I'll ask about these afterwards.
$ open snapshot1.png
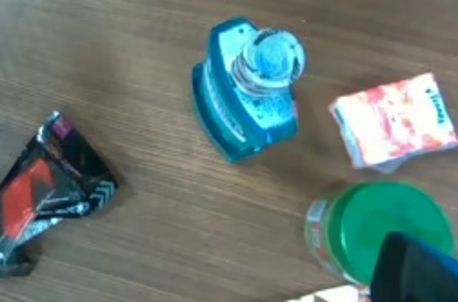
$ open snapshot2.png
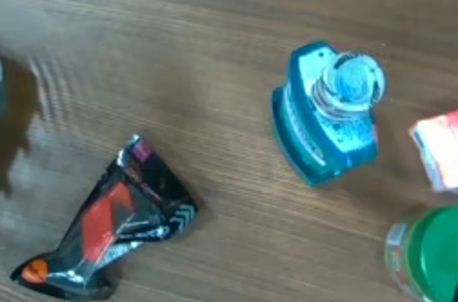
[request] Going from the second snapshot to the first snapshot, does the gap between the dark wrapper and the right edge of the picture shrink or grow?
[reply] grow
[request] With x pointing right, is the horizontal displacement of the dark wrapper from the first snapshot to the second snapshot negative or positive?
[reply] positive
